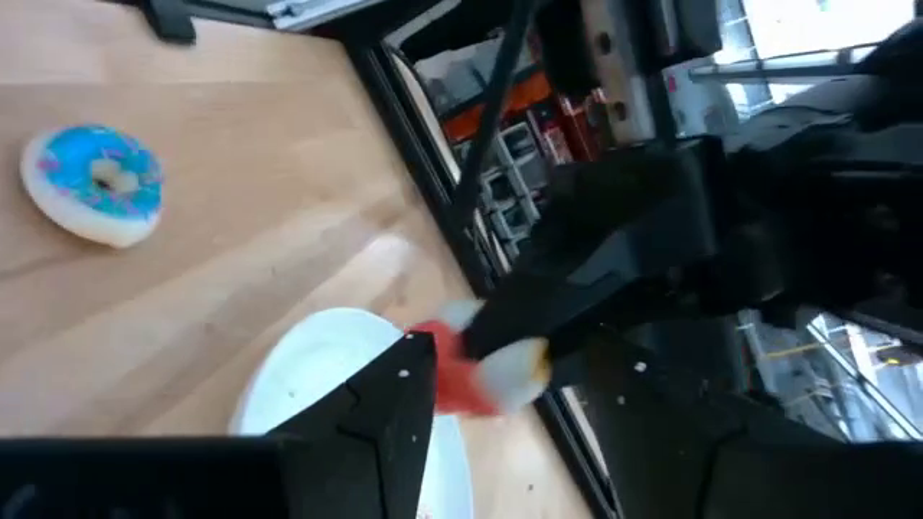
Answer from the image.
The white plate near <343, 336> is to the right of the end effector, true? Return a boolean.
False
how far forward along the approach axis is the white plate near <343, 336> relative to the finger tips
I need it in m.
0.151 m.
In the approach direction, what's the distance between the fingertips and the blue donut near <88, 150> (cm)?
8.8 cm.
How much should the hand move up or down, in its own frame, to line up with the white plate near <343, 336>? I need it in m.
0.085 m down.
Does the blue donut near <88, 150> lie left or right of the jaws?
Left.
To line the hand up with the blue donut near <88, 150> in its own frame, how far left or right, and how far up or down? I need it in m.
0.157 m left / 0.033 m up.
